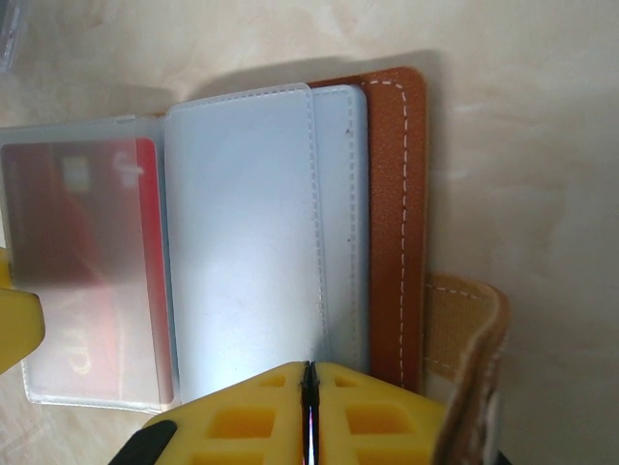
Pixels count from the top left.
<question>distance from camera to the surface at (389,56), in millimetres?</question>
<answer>79 millimetres.</answer>
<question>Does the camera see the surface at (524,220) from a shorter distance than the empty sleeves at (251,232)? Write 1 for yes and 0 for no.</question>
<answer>1</answer>
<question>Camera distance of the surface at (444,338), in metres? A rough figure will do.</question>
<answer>0.08 metres.</answer>
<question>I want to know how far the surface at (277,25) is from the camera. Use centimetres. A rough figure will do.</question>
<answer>9 centimetres.</answer>
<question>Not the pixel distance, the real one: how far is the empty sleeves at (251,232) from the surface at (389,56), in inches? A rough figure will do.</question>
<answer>2 inches.</answer>
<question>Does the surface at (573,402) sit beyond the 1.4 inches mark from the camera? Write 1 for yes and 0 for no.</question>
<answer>1</answer>
